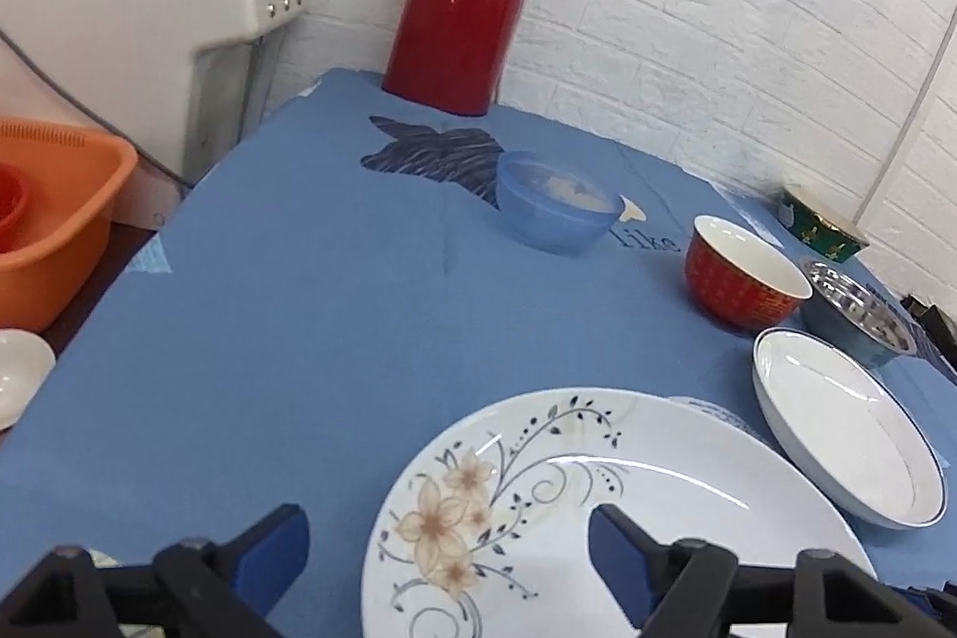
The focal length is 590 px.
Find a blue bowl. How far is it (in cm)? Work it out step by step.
Pixel: (554, 210)
Endpoints: (497, 183), (604, 233)
Apparent size = √((604 - 497)² + (233 - 183)²) = 118 px
True size ≈ 8.3 cm
Distance from the camera = focal length · true size / apparent size = 590 · 8.3 / 118 = 41.5 cm
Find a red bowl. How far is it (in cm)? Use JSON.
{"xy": [741, 280], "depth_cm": 37.7}
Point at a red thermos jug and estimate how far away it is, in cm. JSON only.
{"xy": [453, 35], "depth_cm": 59.0}
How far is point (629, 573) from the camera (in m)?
0.116
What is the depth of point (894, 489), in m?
0.313
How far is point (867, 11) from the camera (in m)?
0.619
